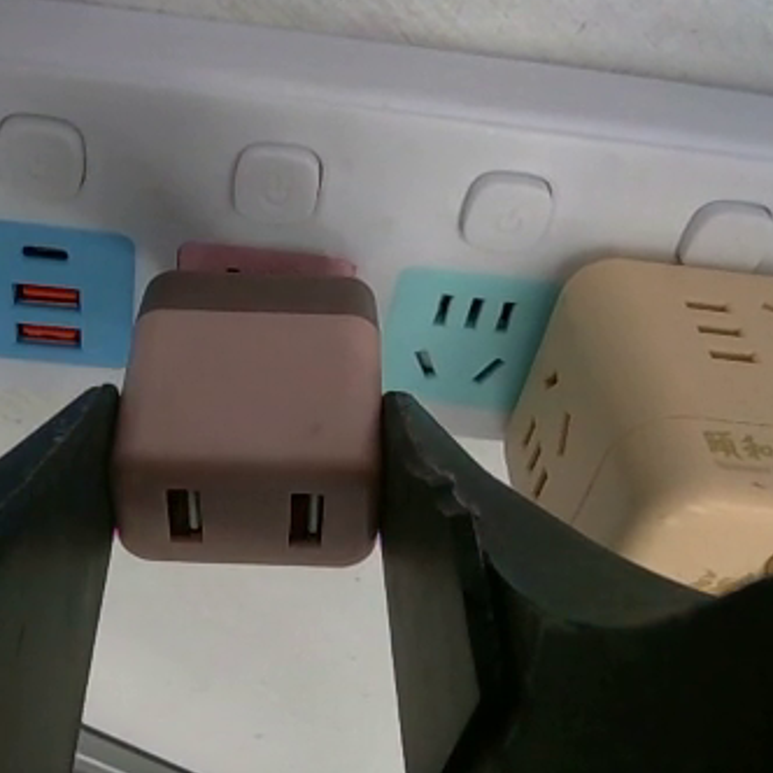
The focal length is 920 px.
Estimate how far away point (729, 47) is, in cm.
17.6
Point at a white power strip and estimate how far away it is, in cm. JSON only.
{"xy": [359, 110], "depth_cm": 15.6}
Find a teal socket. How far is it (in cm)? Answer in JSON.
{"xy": [476, 336], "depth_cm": 18.3}
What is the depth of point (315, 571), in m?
0.282
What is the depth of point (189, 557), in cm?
14.1
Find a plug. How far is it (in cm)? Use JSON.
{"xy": [247, 420], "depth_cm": 13.3}
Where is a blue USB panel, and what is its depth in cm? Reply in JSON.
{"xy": [38, 296], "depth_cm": 18.0}
